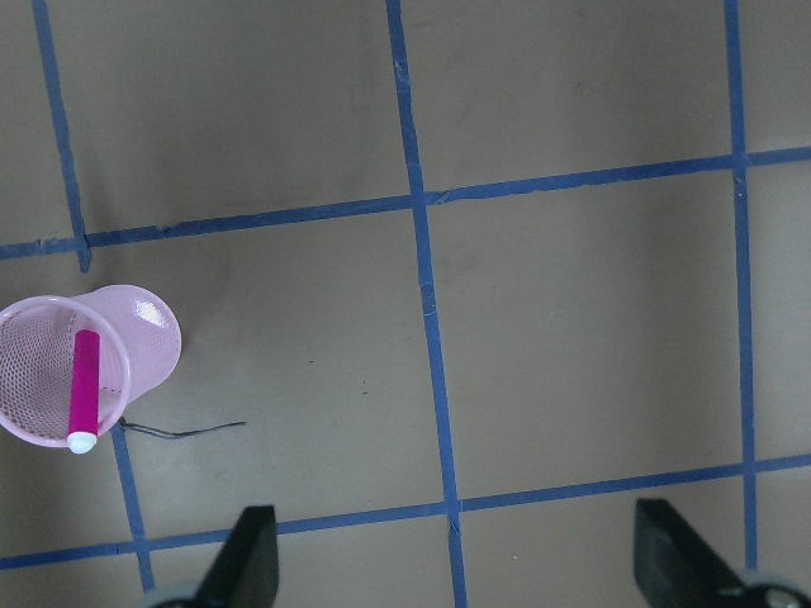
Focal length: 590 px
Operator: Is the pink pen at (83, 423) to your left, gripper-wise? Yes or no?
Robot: yes
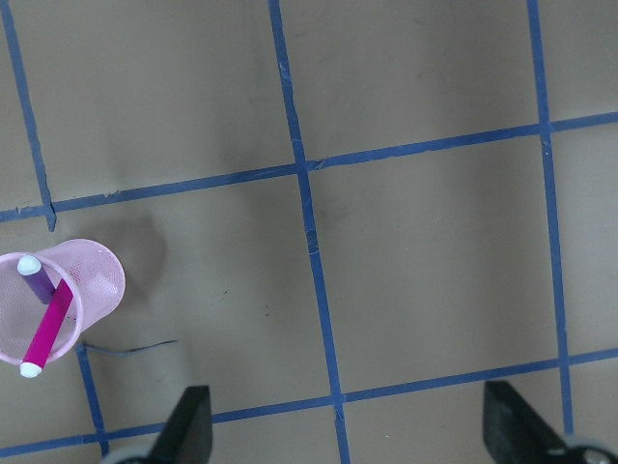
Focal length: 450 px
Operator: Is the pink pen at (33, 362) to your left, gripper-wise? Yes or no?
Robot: yes
